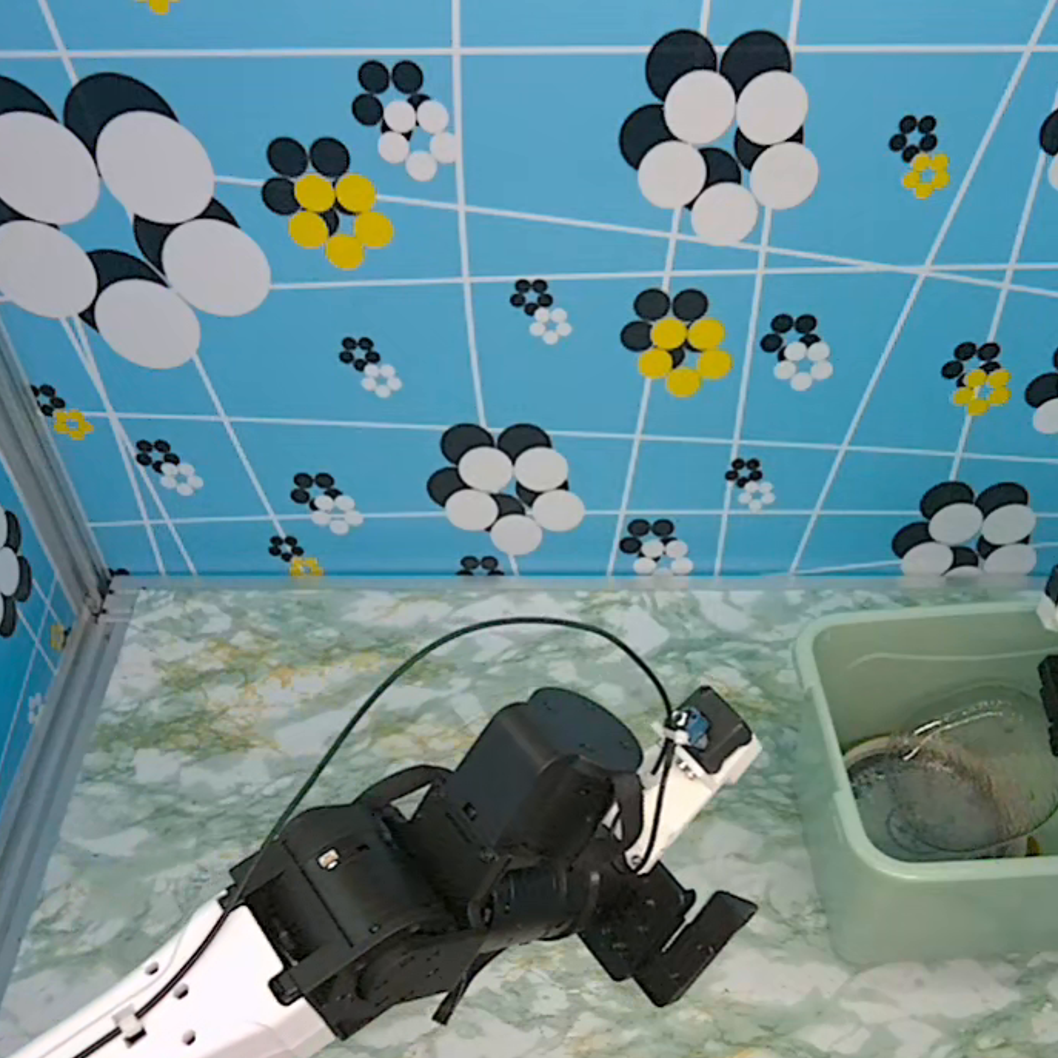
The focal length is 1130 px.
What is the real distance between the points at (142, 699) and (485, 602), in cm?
36.5
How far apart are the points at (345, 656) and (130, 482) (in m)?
0.287
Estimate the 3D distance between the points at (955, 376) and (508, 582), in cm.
50.6
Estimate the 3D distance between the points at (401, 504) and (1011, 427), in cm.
62.2
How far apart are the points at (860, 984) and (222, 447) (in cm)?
78.6
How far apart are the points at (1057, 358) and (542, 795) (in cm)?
83.5
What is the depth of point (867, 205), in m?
0.954
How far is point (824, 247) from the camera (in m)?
0.983
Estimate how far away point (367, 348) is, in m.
1.059
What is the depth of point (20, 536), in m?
1.138
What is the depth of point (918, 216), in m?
0.954
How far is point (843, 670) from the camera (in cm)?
97.2
